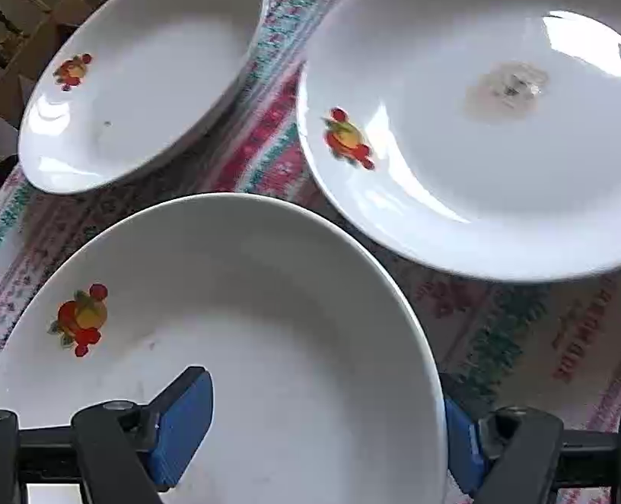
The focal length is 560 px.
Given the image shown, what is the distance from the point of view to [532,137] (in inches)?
8.37

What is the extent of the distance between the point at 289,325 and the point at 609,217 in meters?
0.119

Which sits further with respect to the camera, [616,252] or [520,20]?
[520,20]

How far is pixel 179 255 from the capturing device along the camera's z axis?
18.6cm

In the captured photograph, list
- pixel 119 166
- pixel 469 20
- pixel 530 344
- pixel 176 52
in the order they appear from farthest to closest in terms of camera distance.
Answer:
pixel 176 52, pixel 119 166, pixel 469 20, pixel 530 344

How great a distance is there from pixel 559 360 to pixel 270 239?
4.05 inches

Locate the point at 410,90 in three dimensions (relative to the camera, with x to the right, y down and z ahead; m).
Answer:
(0.045, -0.073, 0.247)

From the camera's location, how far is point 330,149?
0.715ft

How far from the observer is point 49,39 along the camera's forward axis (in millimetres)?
1018

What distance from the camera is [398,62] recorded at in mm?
249

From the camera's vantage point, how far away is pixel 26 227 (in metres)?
0.334

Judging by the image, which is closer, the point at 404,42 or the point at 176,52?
the point at 404,42

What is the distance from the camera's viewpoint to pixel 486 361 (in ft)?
0.606

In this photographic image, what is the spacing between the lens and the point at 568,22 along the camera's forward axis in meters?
0.224

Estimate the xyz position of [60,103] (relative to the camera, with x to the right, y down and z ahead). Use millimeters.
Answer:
(-165, -98, 340)

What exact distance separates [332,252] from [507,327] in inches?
2.95

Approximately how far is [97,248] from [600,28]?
22.7cm

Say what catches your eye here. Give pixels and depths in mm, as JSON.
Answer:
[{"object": "oval dish", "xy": [140, 73], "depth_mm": 343}]
